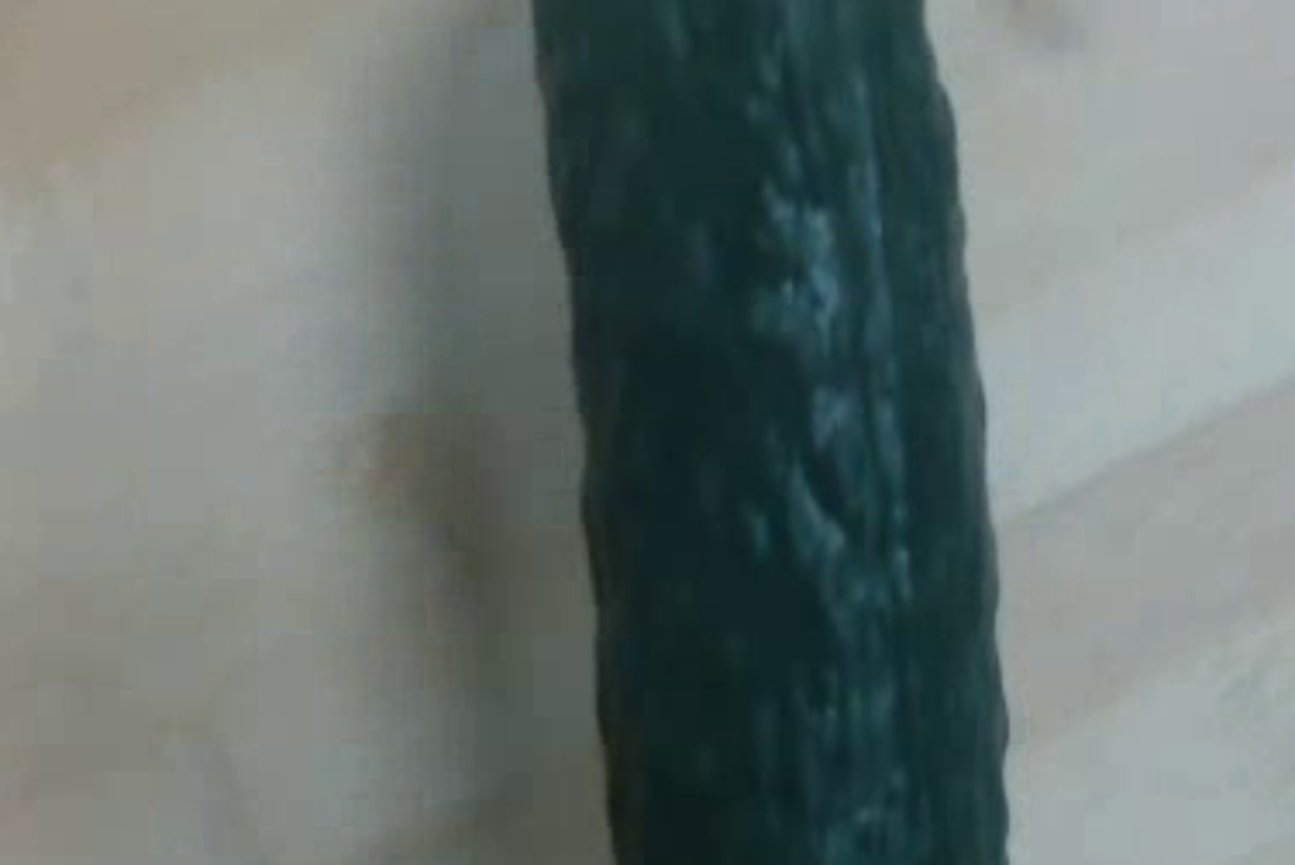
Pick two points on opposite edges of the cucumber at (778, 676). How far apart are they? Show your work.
Physical size ≈ 3.1 cm
Edge pixels: (595, 695), (996, 654)
Apparent size = √((996 - 595)² + (695 - 654)²) = 403 px
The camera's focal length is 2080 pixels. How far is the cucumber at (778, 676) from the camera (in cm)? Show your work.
Distance = focal length · physical size / apparent size = 2080 · 3.1 / 403 = 16.0 cm
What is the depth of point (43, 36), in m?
0.264
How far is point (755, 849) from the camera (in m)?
0.154
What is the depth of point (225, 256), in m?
0.260
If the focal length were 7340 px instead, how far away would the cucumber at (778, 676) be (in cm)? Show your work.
Distance = focal length · physical size / apparent size = 7340 · 3.1 / 403 = 56.5 cm
